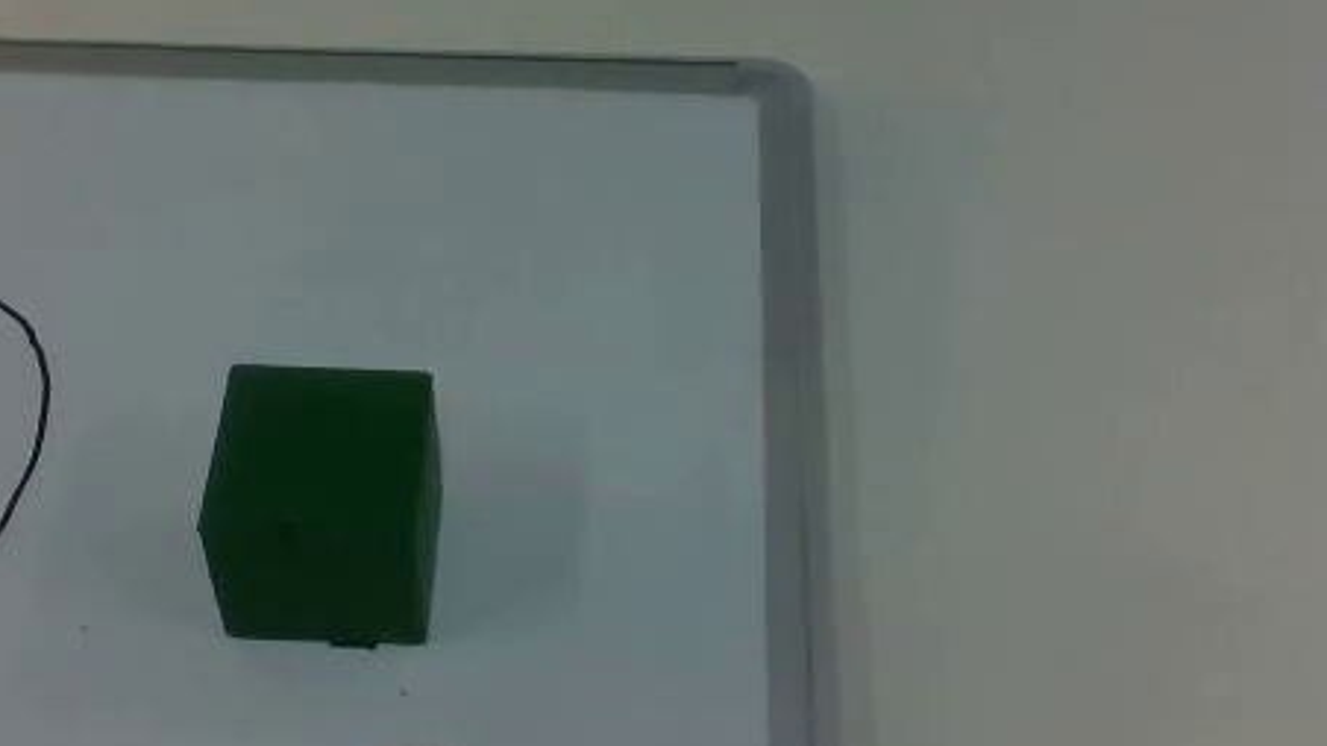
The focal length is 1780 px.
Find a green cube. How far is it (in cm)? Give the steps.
Position in the image: (324, 503)
Edges: (314, 640), (326, 367)
Apparent span = √((326 − 314)² + (640 − 367)²) = 273 px
Actual span ≈ 6.6 cm
Distance from the camera = focal length × actual span ÷ apparent span = 1780 × 6.6 ÷ 273 = 43.0 cm
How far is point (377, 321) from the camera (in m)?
0.51
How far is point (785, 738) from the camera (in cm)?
41.9
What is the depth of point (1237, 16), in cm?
59.1
